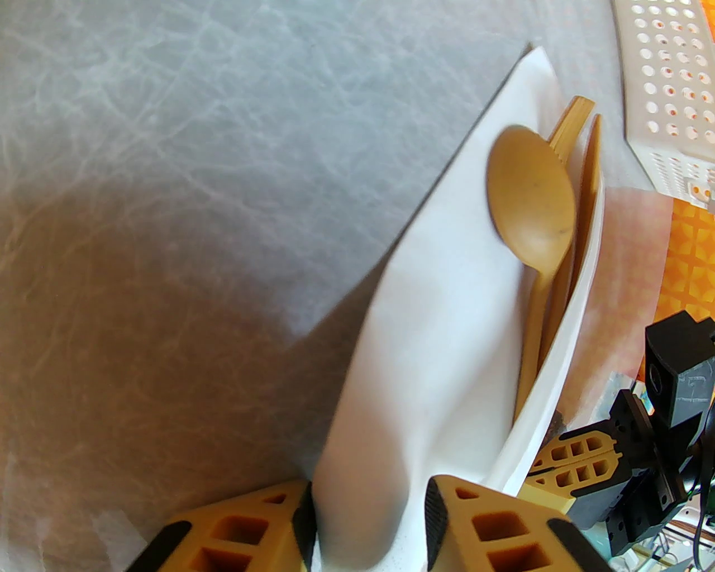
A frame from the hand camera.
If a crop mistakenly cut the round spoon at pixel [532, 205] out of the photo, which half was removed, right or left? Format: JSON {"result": "right"}
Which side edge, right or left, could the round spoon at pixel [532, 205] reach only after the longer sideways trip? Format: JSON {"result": "left"}
